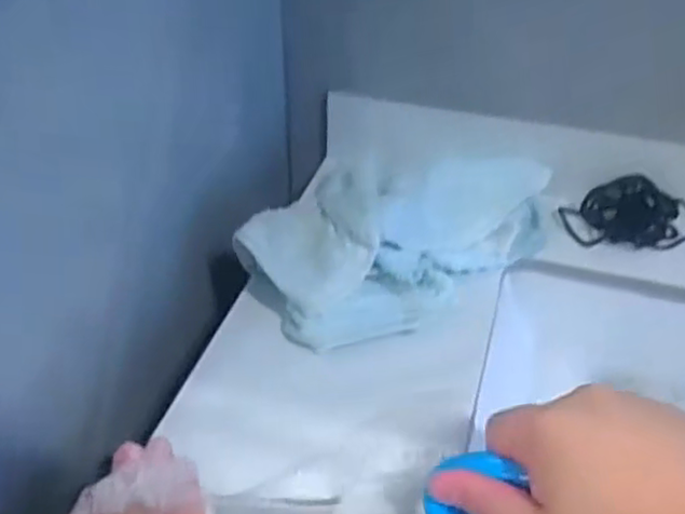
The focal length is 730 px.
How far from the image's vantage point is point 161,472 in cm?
39.4

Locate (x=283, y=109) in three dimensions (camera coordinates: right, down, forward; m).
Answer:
(-0.054, -0.133, 0.656)

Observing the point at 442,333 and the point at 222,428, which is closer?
the point at 222,428

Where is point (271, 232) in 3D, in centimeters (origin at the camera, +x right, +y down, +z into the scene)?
(-4.9, -1.7, 49.7)

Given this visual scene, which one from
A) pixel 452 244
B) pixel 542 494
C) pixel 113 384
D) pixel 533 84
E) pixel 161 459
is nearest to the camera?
pixel 542 494

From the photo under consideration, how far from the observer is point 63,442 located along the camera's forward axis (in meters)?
0.43

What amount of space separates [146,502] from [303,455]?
0.299 ft

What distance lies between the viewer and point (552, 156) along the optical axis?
2.019 ft

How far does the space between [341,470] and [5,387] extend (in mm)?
189

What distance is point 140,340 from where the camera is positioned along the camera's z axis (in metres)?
0.48

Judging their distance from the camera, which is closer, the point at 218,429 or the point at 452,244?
the point at 218,429

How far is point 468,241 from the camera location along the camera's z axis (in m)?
0.54

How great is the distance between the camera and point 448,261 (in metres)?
0.53

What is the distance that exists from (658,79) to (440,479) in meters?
0.38

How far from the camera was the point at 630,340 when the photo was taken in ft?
1.88

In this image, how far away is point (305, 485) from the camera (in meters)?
0.40

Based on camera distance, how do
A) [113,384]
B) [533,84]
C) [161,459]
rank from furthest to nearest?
[533,84] > [113,384] > [161,459]

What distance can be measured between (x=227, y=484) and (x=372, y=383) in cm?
11.1

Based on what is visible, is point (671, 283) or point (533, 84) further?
point (533, 84)

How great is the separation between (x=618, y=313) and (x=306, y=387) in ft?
0.88

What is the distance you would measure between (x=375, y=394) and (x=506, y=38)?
0.33 m

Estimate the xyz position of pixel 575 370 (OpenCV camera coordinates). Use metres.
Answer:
(0.188, 0.092, 0.590)

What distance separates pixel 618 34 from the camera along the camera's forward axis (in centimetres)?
57.0
